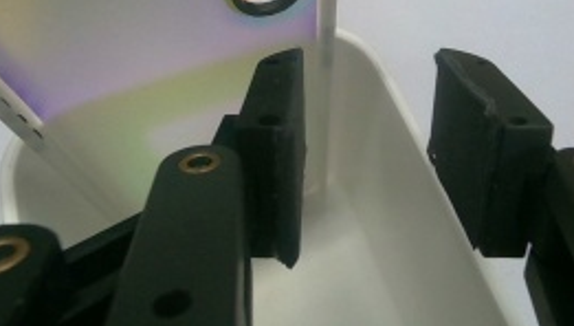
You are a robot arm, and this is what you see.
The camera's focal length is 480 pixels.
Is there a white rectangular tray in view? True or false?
True

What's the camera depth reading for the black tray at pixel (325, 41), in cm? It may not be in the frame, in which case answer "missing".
missing

